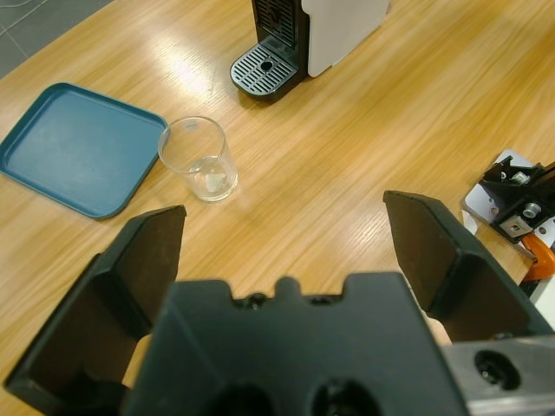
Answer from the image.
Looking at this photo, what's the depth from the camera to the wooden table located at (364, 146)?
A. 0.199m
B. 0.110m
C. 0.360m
C
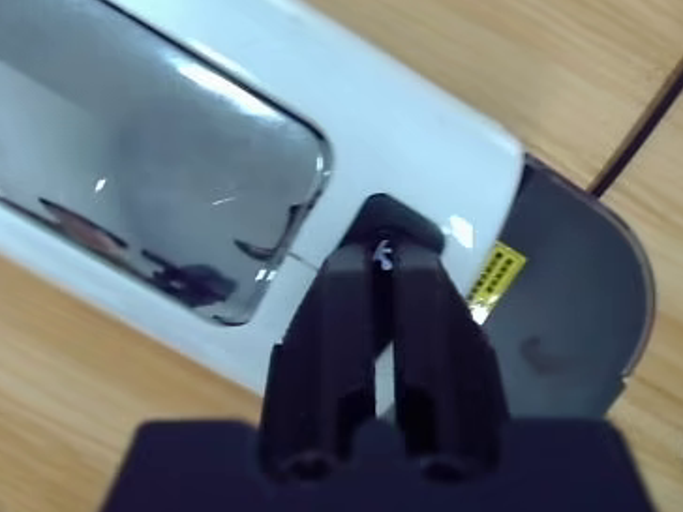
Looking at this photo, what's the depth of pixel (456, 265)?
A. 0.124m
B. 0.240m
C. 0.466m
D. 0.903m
A
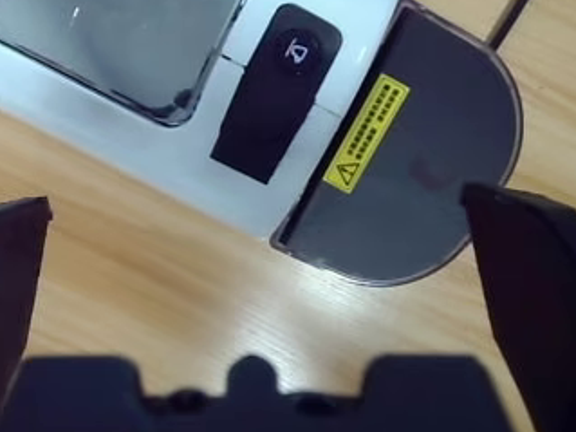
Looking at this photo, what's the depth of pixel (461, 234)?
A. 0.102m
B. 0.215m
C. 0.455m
B
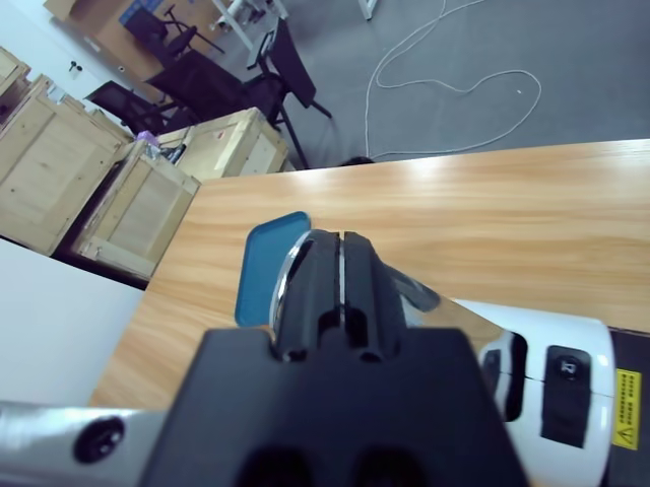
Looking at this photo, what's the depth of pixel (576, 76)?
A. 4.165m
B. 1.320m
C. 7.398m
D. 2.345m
B
